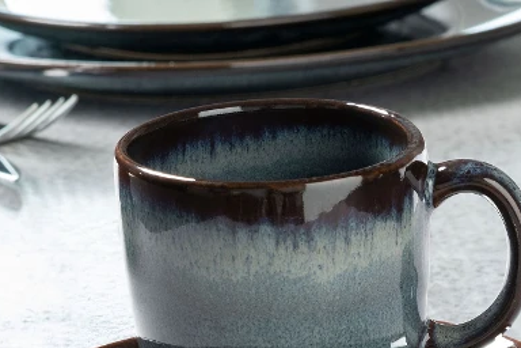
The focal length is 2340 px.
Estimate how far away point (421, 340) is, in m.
0.614
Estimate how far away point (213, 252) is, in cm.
58.0
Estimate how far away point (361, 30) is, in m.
1.013
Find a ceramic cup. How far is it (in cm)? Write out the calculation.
Pixel: (295, 271)
Endpoints: (140, 336), (514, 185)
Apparent size = √((514 - 140)² + (336 - 185)²) = 403 px
Physical size ≈ 10.2 cm
Depth = focal length · physical size / apparent size = 2340 · 10.2 / 403 = 59.2 cm
